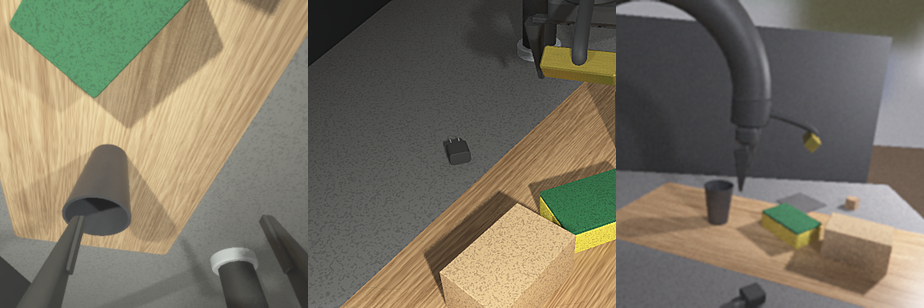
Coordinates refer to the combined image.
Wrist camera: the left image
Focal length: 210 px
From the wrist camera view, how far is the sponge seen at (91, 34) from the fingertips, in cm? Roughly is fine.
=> Around 13 centimeters
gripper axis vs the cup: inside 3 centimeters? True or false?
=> False
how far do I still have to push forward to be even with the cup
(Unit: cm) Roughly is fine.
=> Around 6 centimeters
